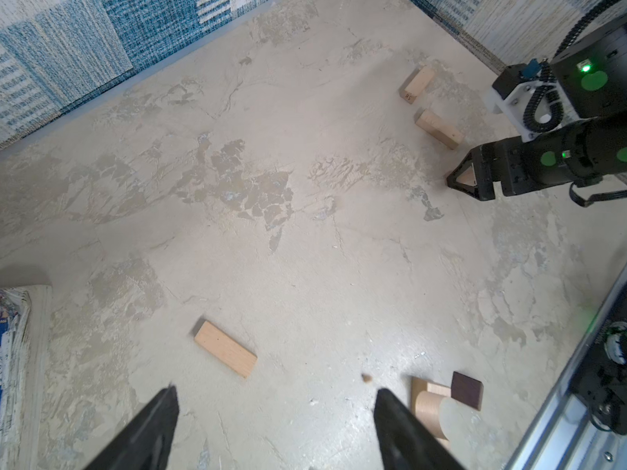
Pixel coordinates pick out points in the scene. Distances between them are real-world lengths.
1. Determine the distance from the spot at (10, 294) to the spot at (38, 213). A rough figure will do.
113mm
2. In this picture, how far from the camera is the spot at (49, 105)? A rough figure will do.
339mm
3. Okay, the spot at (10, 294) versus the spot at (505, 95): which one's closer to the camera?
the spot at (10, 294)
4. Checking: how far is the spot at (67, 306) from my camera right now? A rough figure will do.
285mm
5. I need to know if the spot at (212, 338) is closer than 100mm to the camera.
no
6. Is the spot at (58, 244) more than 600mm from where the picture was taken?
no
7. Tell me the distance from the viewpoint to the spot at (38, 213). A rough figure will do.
302mm
